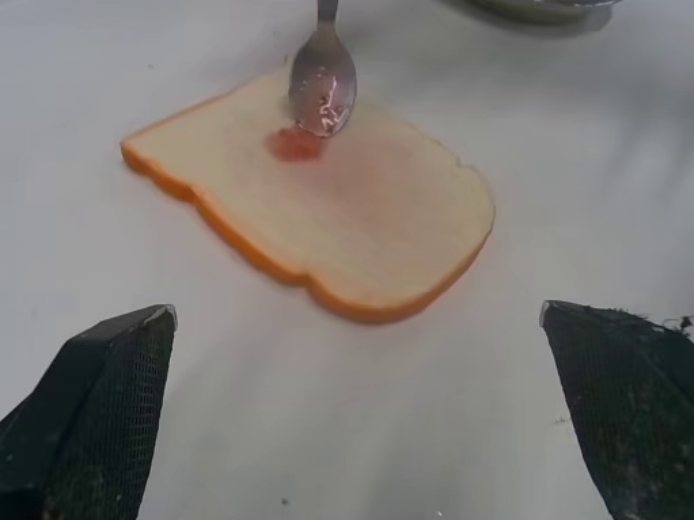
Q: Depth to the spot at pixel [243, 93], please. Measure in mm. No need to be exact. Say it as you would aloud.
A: two hundred seventy-six millimetres
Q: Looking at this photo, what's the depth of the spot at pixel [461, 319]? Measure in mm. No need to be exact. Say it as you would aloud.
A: two hundred ten millimetres
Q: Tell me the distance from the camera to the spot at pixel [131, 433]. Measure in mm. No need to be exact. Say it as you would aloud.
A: seventy-six millimetres
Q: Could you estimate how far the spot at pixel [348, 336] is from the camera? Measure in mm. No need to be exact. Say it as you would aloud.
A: one hundred ninety-six millimetres
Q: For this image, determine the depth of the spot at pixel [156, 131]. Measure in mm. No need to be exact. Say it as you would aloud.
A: two hundred forty-five millimetres
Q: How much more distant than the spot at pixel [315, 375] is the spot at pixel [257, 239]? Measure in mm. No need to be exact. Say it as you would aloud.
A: thirty millimetres
